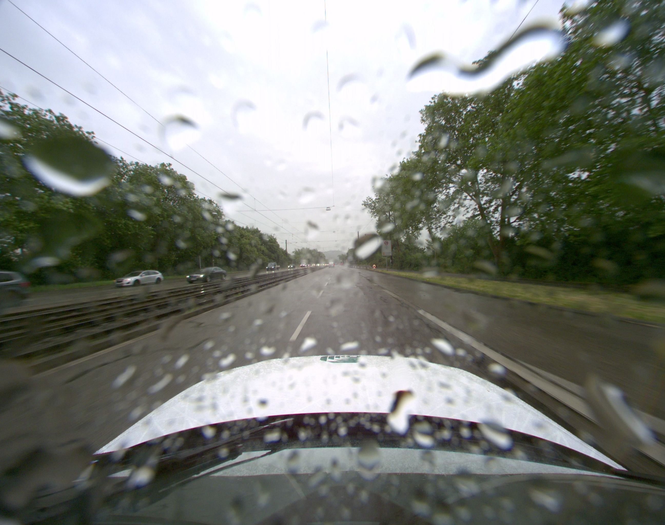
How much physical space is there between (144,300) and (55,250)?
18.4 metres

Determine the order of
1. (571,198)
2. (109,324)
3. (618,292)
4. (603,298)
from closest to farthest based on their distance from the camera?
(109,324)
(603,298)
(618,292)
(571,198)

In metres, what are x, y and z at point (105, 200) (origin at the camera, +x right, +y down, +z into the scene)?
(-23.23, -5.94, 24.90)

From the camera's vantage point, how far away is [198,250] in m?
43.9

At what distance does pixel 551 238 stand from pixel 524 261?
2493mm

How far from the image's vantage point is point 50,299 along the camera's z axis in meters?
13.1

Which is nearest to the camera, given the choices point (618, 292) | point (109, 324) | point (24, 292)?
point (109, 324)

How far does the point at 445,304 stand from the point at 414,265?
3185 centimetres

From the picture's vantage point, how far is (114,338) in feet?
16.3

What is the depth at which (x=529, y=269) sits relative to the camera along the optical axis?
18.9 meters

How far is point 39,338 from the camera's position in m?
5.72

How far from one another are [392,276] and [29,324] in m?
23.7

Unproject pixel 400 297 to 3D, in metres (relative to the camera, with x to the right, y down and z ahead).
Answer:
(2.70, 1.54, 10.54)

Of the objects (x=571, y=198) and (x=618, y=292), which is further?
(x=571, y=198)

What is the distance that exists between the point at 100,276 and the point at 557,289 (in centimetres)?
4439

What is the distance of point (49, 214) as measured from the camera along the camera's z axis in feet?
65.9

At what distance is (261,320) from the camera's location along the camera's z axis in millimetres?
6682

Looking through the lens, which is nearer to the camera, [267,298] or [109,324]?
[109,324]

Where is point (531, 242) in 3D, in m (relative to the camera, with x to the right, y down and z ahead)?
(13.22, -1.24, 16.91)

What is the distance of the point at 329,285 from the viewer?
16.6m

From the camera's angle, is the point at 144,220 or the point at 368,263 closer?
the point at 144,220

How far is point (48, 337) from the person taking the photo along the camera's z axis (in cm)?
583

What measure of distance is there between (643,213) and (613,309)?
20.3 feet
